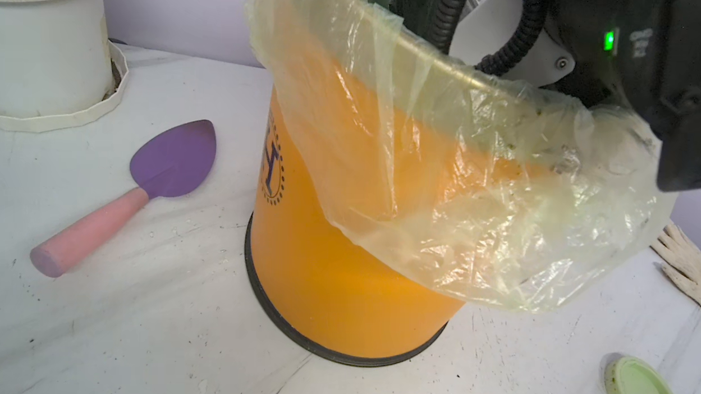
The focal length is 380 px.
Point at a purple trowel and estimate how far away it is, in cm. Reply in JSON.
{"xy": [170, 165], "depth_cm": 39.1}
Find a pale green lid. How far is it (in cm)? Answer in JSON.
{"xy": [638, 392], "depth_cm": 41.5}
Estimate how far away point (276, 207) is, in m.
0.26
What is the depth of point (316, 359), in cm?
33.0
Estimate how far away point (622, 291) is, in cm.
52.0
